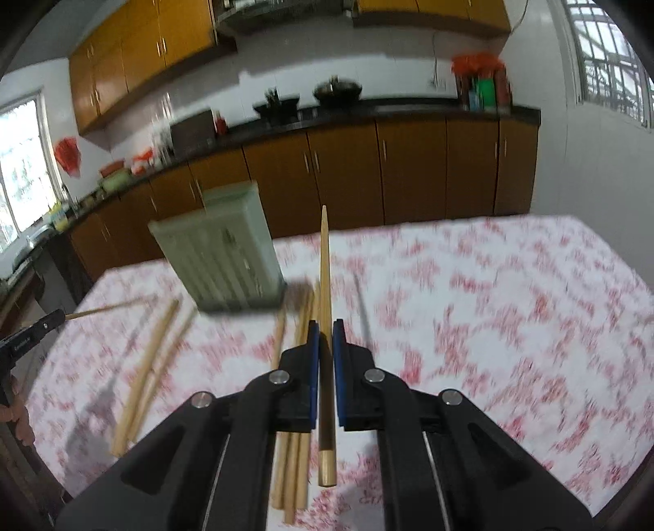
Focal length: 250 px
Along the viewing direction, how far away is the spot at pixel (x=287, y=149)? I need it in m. 1.274m
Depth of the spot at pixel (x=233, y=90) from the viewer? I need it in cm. 148.2cm
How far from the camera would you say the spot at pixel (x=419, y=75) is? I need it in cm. 137.2cm
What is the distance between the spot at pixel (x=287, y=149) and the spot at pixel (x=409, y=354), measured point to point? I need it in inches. 51.7in
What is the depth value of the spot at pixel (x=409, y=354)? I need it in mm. 226mm
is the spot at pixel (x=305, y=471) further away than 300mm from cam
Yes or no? no
